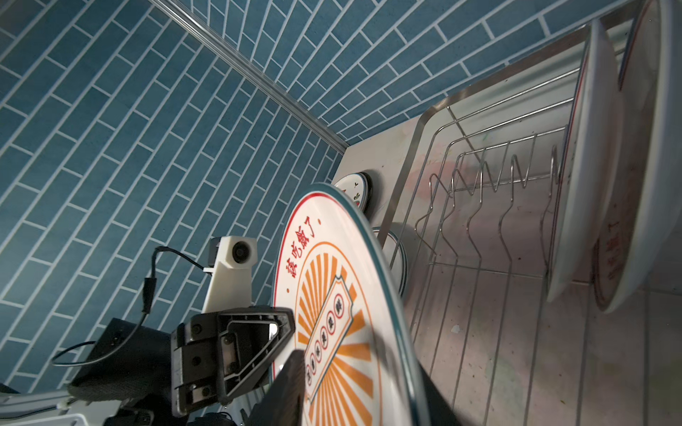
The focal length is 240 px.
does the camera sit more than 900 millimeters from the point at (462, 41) no
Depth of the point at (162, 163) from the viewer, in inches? roughly 25.1 inches
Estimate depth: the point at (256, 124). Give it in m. roughly 0.761 meters
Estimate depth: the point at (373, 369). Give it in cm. roughly 8.3 centimeters
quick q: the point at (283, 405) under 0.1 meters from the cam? yes
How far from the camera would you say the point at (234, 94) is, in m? roughly 0.726 meters
